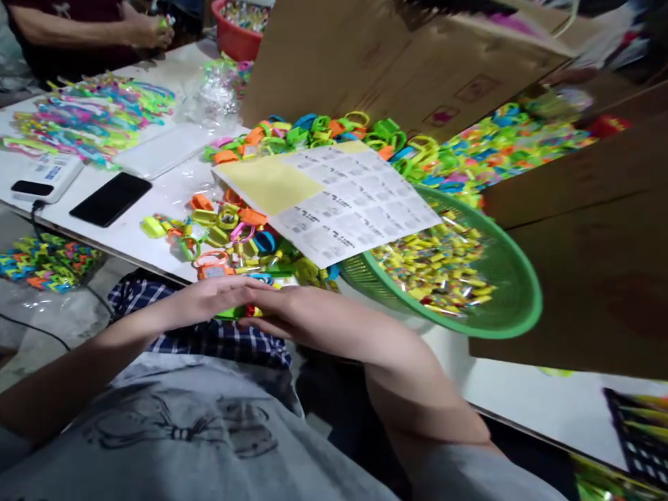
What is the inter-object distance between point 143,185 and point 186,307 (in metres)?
0.385

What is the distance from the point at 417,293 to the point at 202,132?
2.249ft

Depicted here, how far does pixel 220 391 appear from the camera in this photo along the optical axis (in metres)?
0.272

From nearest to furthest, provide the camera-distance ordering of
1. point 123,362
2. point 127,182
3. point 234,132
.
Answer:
point 123,362 → point 127,182 → point 234,132

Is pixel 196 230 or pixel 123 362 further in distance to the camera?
pixel 196 230

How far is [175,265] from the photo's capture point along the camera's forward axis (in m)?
0.310

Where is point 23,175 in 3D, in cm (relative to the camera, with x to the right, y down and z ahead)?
(-49.9, -18.0, 18.2)

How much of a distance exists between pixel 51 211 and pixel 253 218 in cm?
36.8

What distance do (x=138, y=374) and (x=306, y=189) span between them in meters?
0.507

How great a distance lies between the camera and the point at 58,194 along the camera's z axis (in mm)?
214

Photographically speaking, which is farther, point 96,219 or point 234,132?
point 234,132

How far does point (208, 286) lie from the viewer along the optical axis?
0.191 meters

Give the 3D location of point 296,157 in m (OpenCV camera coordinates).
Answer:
(-0.072, -0.264, 0.490)

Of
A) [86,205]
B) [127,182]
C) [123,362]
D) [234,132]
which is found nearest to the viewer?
[123,362]

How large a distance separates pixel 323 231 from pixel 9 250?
1032 mm

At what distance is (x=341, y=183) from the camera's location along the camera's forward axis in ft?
1.482

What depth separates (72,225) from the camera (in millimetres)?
222

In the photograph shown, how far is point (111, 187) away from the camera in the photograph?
0.936ft

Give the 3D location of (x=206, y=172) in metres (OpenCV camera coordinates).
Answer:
(-0.274, -0.248, 0.447)

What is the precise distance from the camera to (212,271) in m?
0.330

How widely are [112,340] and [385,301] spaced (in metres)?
0.408

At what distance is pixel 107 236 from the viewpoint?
10.04 inches
